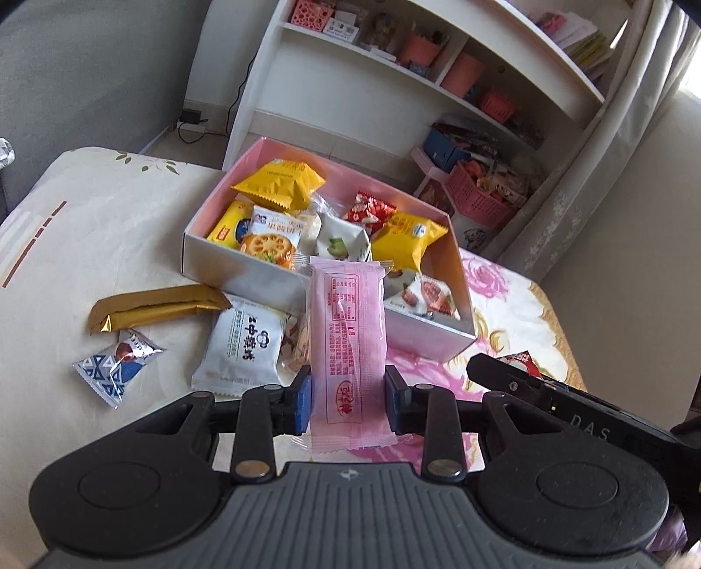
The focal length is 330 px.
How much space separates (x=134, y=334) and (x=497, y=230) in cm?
104.3

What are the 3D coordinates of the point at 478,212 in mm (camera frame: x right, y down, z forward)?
(397, -254, 912)

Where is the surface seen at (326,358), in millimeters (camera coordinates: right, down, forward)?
(-9, 26, 135)

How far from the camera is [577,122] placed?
63.6 centimetres

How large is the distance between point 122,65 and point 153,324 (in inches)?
21.25

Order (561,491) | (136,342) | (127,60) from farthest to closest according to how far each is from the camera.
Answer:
(127,60)
(136,342)
(561,491)

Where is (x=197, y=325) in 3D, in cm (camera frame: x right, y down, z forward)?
(-10.5, 2.1, 21.1)

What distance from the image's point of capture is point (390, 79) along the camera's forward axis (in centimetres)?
92.0

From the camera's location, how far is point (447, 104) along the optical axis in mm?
992

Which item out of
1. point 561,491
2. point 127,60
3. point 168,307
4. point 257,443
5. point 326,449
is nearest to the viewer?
point 561,491

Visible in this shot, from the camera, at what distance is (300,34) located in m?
0.764

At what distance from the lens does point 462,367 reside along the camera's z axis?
0.294 metres

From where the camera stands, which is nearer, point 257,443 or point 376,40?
point 257,443

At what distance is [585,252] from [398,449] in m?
0.923

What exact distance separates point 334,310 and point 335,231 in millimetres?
127

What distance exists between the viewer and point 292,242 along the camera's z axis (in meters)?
0.247

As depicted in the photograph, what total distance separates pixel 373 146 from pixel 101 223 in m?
1.088

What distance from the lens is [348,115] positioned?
3.372 ft

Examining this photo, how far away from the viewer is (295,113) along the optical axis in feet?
3.298

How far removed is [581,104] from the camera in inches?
23.25

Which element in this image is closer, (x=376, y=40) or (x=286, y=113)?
(x=376, y=40)

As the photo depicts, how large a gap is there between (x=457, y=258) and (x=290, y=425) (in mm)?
280

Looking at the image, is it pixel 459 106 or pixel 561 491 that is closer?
pixel 561 491
